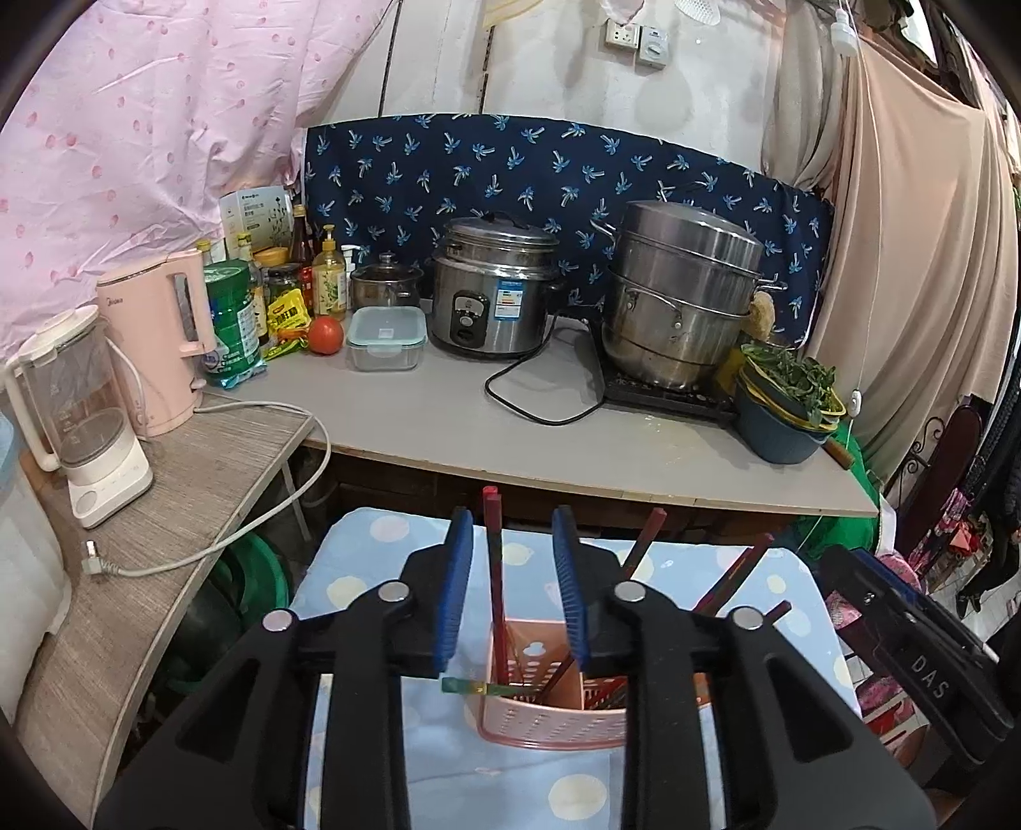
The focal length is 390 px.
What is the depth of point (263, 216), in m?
0.740
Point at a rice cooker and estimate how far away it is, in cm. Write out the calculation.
Position in the image: (492, 301)
Edges: (434, 283), (550, 295)
Span in the image = √((550 − 434)² + (295 − 283)²) = 117 px
Real span ≈ 22.5 cm
Distance = focal length × real span ÷ span in the image = 390 × 22.5 ÷ 117 = 75.0 cm
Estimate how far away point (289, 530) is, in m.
0.599
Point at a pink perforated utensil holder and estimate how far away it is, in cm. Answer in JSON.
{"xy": [549, 709], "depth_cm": 17.7}
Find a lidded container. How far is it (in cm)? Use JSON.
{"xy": [387, 336], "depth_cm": 66.7}
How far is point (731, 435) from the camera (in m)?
0.677
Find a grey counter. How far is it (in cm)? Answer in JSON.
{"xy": [447, 415], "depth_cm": 60.6}
